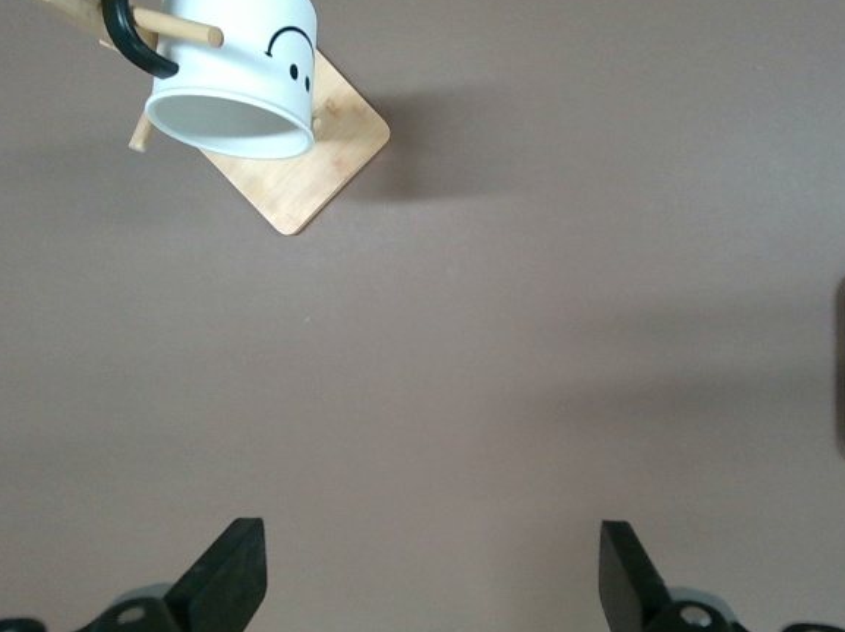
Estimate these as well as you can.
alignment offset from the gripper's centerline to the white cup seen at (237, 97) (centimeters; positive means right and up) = (-11.1, 17.5)
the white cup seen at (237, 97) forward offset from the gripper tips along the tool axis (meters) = 0.146
